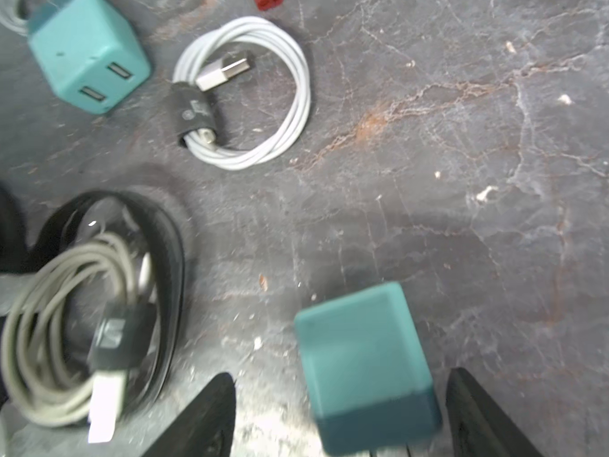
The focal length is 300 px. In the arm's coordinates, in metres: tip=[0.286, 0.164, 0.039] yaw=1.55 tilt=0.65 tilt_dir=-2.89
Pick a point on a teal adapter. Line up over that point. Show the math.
Teal adapter: pixel (365, 365)
Where the gripper would land: (341, 392)
Offset right in the picture: about 0.008 m
Offset up in the picture: about 0.008 m
Picture right, in the arm's axes = (cos(yaw), sin(yaw)) = (cos(1.55), sin(1.55)) = (0.021, 1.000)
Picture up, in the arm's axes = (-sin(yaw), cos(yaw)) = (-1.000, 0.021)
Move = offset right * picture right + offset up * picture up = 0.008 * (0.021, 1.000) + 0.008 * (-1.000, 0.021) = (-0.008, 0.008) m
Goal = tip + move = (0.286, 0.164) + (-0.008, 0.008) = (0.278, 0.172) m
Distance to move = sqrt((-0.008)^2 + 0.008^2) = 0.011 m
Lined up before the move (within 0.02 m)? 0.011 < 0.02, so yes
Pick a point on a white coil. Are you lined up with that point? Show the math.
White coil: pixel (299, 104)
Where the gripper would land: (341, 392)
Offset right in the picture: about -0.022 m
Offset up in the picture: about 0.106 m
Picture right, in the arm's axes = (cos(yaw), sin(yaw)) = (cos(1.55), sin(1.55)) = (0.021, 1.000)
Picture up, in the arm's axes = (-sin(yaw), cos(yaw)) = (-1.000, 0.021)
Move = offset right * picture right + offset up * picture up = -0.022 * (0.021, 1.000) + 0.106 * (-1.000, 0.021) = (-0.106, -0.020) m
Goal = tip + move = (0.286, 0.164) + (-0.106, -0.020) = (0.180, 0.144) m
Distance to move = sqrt((-0.106)^2 + (-0.020)^2) = 0.108 m
Lined up (within 0.02 m)? 0.108 >= 0.02, so no
